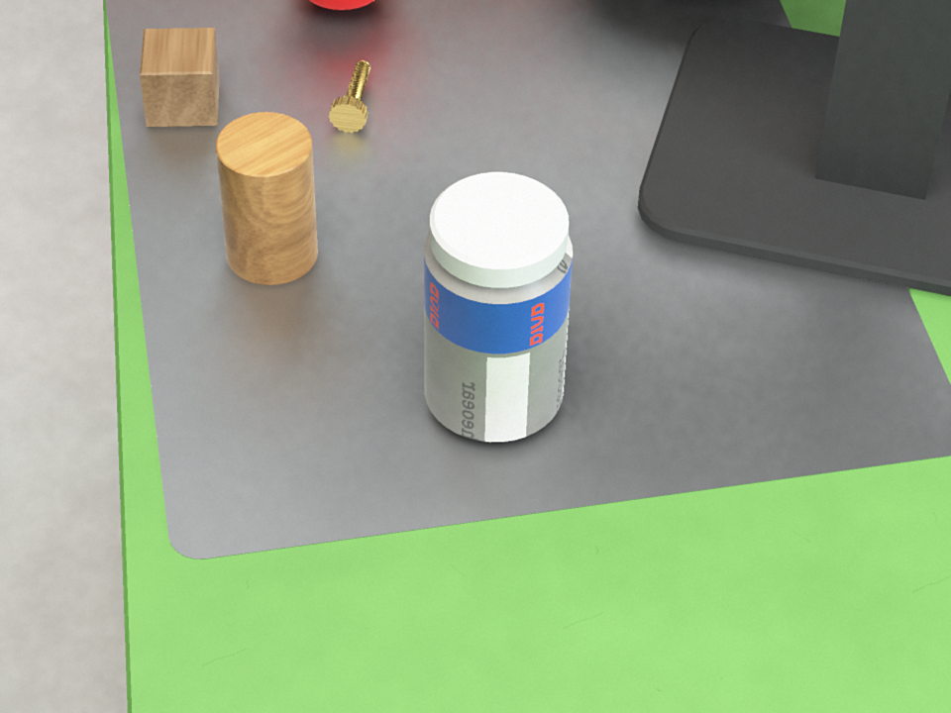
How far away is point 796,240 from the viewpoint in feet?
3.492

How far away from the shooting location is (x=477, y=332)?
93.0cm

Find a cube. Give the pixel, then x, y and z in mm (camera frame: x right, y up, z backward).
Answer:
(179, 77), at (-148, 140, -1103)

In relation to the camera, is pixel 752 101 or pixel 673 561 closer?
pixel 673 561

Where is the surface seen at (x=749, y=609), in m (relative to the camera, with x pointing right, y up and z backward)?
(0.115, -0.107, -0.929)

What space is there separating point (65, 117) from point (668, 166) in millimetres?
1482

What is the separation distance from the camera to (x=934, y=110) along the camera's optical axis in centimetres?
104.4

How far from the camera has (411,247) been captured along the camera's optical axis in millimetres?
1072

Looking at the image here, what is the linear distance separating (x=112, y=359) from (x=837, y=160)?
1261 millimetres

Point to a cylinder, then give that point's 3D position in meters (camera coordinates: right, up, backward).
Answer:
[267,197], at (-0.095, 0.073, -1.010)

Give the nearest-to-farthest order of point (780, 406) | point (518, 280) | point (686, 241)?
point (518, 280)
point (780, 406)
point (686, 241)

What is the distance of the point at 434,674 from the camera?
904 mm

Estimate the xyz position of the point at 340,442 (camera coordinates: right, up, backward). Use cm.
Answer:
(-6.1, -3.8, -98.7)

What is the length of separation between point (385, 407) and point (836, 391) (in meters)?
0.207

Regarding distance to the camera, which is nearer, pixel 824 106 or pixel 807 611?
pixel 807 611

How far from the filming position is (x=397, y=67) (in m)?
1.162

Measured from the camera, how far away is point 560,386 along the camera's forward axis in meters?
0.983

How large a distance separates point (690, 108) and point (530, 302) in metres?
0.250

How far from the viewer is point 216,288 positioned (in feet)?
3.447
